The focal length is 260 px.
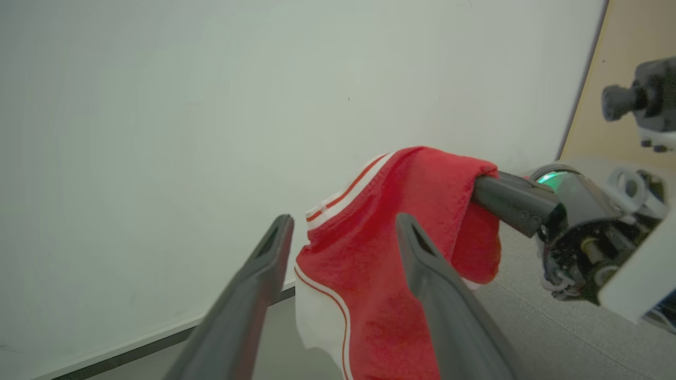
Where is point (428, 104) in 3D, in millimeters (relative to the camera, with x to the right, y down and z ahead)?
(301, -319, 844)

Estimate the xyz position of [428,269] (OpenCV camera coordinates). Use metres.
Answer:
(0.028, 0.021, 0.080)

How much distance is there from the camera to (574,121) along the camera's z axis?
1.272 metres

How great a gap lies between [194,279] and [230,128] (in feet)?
1.325

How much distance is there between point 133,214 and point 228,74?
362mm

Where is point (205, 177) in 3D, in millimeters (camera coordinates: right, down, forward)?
(-303, -55, 589)

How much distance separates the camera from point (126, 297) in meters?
0.596

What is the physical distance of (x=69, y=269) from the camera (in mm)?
517

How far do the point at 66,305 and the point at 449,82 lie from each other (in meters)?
1.204

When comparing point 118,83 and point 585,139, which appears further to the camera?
point 585,139

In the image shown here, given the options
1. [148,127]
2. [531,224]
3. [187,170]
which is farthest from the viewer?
[187,170]

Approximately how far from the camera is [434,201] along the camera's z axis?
0.163 metres

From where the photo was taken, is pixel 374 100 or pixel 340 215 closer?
pixel 340 215

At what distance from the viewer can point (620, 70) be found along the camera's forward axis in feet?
3.440

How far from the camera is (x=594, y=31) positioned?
3.933 feet

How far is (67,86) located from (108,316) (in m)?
0.510

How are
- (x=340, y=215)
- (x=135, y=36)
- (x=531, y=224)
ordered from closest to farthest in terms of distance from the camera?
1. (x=531, y=224)
2. (x=340, y=215)
3. (x=135, y=36)

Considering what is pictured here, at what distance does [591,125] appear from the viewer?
1.205 metres

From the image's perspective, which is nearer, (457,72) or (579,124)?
(457,72)

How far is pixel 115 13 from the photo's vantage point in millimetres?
415

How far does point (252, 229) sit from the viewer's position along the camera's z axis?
698mm

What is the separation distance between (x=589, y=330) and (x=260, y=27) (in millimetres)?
792

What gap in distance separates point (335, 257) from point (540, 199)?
0.450ft
